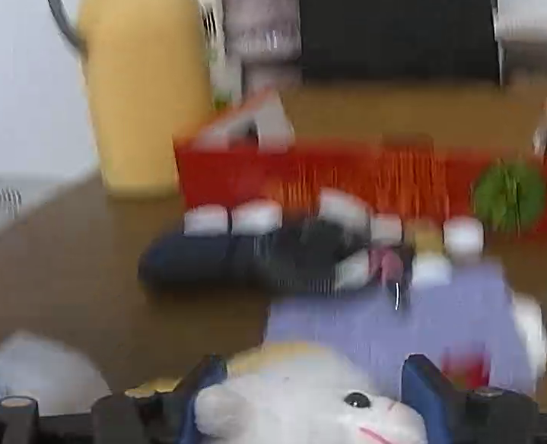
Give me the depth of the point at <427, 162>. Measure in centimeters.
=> Approx. 40.5 centimeters
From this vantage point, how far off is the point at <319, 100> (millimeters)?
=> Approx. 655 millimeters
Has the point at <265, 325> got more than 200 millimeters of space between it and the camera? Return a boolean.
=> True
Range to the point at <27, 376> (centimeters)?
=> Approx. 23.0 centimeters
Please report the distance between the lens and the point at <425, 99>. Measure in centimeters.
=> Approx. 60.2 centimeters
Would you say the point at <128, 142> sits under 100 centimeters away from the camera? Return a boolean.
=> True
